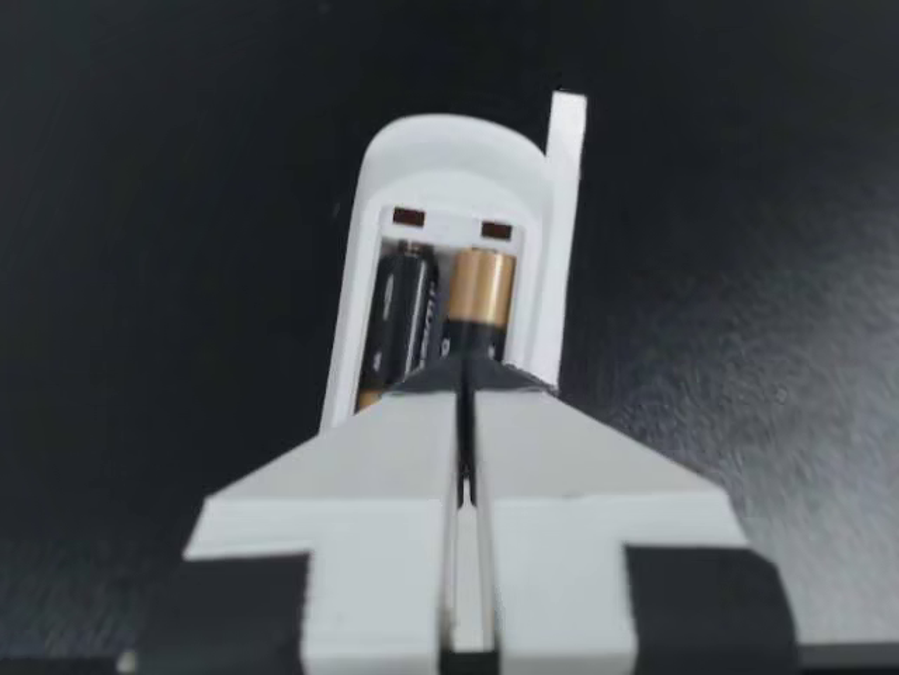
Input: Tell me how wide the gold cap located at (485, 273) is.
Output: 0.5 in.
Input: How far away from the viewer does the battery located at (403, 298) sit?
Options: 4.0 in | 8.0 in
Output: 8.0 in
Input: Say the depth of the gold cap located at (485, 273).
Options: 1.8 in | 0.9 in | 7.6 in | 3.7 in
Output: 7.6 in
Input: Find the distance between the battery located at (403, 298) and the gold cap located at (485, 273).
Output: 0.9 in.
